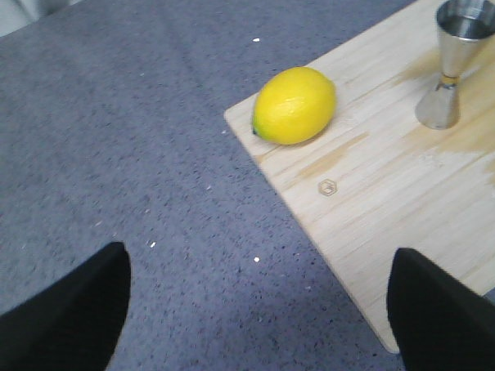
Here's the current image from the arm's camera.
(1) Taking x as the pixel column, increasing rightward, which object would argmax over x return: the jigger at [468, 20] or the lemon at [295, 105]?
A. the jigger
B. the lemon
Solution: A.
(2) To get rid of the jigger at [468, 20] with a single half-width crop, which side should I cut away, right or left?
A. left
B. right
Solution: B.
